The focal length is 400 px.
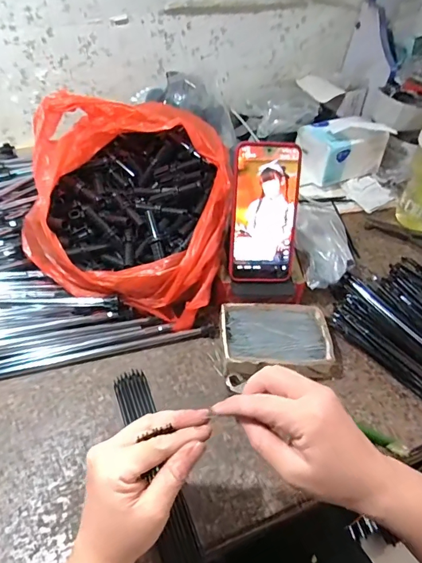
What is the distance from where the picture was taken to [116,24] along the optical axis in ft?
2.07

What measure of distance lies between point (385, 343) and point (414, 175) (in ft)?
1.07

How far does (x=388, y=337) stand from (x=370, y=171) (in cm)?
38.4

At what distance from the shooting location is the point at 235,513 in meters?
0.38

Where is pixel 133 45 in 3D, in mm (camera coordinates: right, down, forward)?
(-127, -388, 663)

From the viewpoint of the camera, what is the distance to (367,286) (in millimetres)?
568

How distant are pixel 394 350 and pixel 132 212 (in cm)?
37.6

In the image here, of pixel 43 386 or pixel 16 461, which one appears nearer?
pixel 16 461

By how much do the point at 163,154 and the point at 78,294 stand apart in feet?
0.72

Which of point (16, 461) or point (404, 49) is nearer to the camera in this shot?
point (16, 461)

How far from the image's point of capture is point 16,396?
442mm

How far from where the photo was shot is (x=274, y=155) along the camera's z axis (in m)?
0.46

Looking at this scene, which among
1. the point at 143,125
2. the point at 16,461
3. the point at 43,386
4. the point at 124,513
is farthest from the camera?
the point at 143,125

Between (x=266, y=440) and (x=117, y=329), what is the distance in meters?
0.28

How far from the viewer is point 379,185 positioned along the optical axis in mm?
762

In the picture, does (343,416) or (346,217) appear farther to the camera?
(346,217)

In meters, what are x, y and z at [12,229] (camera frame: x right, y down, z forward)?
(-0.266, -0.070, 0.543)

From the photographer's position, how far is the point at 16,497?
1.236ft

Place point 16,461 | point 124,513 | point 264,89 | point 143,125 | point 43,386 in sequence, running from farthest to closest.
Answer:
point 264,89 → point 143,125 → point 43,386 → point 16,461 → point 124,513

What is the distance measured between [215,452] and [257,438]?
14.9cm

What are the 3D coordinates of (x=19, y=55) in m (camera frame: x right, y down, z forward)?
(-0.289, -0.341, 0.608)

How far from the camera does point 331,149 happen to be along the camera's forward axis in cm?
67.3

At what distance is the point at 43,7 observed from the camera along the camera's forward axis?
0.58m
